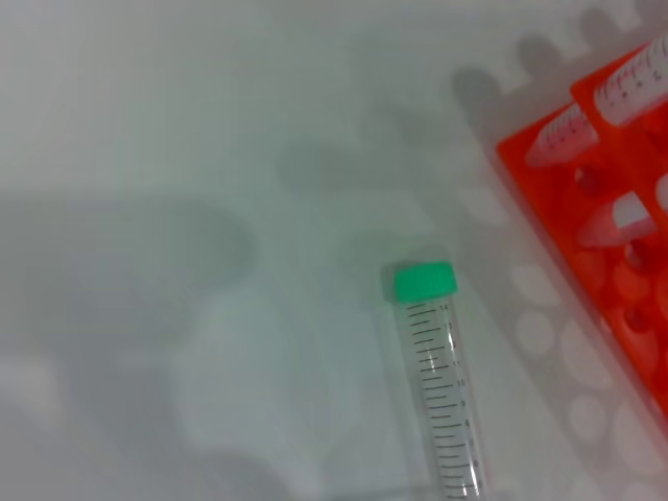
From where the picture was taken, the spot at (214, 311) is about 20.0 cm away.
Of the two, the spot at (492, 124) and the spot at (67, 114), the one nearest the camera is the spot at (67, 114).
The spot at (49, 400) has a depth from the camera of 18.0 cm.
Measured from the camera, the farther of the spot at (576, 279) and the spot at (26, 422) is the spot at (576, 279).
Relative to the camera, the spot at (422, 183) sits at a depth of 23.5 cm.
